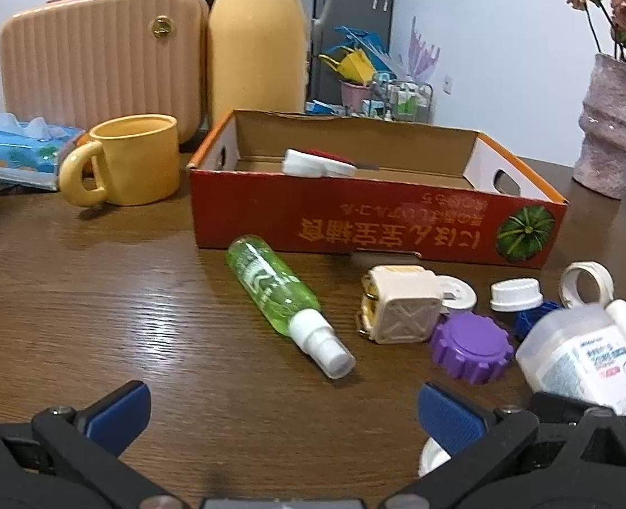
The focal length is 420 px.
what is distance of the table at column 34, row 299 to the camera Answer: about 268 millimeters
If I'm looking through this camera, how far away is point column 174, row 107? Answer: about 515 millimeters
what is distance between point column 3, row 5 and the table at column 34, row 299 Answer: about 3020 millimeters
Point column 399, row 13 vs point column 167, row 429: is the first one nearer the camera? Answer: no
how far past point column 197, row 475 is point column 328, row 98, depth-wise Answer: about 2835 millimeters
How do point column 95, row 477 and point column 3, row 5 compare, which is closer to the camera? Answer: point column 95, row 477
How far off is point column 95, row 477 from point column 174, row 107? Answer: about 533 millimeters
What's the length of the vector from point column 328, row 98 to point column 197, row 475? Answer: about 3111 millimeters
